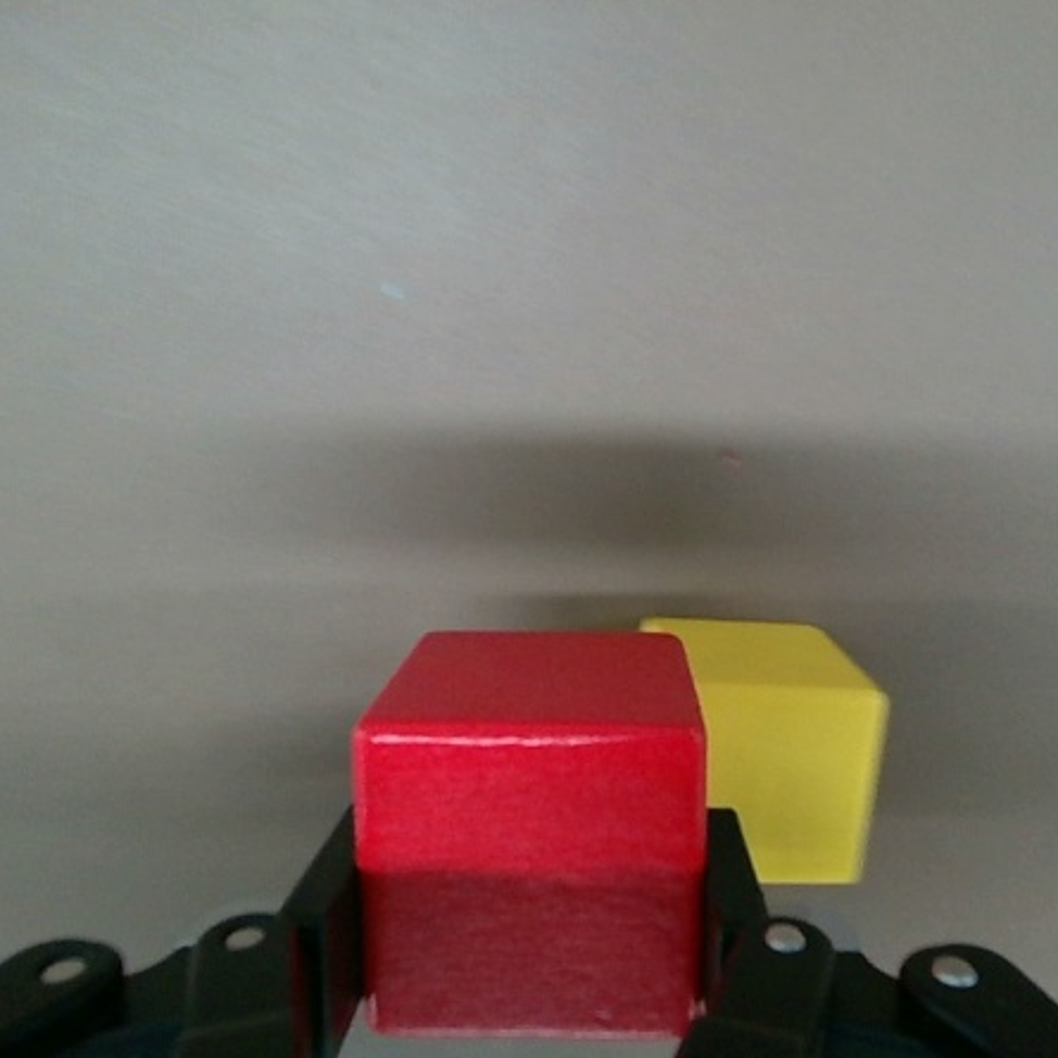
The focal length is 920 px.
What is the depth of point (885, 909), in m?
0.27
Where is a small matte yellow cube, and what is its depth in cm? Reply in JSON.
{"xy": [792, 712], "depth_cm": 19.6}
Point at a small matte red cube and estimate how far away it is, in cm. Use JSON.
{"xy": [529, 764], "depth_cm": 13.1}
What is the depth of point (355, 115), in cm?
21.2
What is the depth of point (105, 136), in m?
0.21
